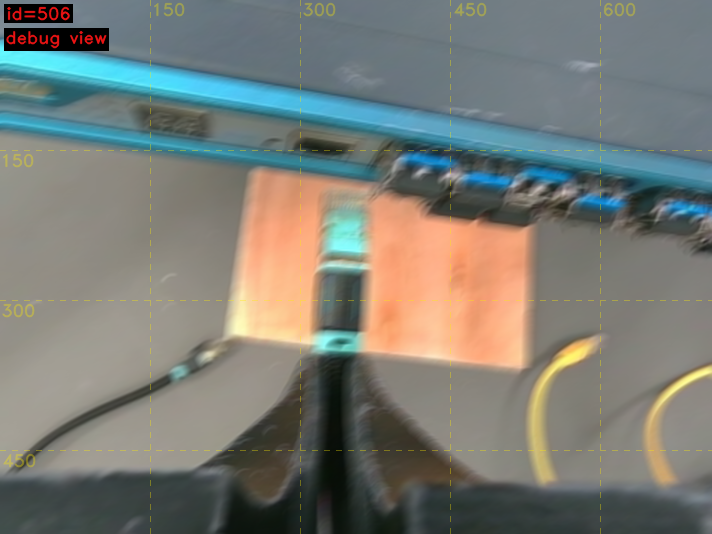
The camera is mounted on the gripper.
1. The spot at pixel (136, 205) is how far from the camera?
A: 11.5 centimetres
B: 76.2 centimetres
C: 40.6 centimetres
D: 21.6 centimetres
C
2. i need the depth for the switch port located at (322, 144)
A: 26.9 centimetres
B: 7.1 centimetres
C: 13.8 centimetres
C
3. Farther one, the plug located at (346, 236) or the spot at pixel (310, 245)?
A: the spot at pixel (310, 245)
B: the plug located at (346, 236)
A
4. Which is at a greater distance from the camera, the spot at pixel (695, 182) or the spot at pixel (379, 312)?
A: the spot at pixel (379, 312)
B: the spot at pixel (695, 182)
A
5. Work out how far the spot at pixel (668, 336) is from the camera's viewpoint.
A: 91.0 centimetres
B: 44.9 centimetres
B
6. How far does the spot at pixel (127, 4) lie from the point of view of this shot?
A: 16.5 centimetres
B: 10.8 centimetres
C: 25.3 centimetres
B
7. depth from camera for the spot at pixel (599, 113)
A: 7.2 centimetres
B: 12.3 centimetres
B
